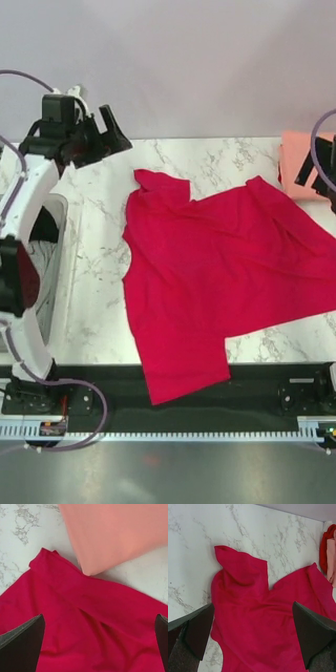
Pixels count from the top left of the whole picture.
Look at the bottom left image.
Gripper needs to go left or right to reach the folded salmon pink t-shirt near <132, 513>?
Aligning the TCP with the folded salmon pink t-shirt near <132, 513> requires a shift to the right.
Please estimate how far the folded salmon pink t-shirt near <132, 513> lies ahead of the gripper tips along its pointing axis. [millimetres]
The forward offset of the folded salmon pink t-shirt near <132, 513> from the gripper's fingertips along the approach axis is 234 mm.
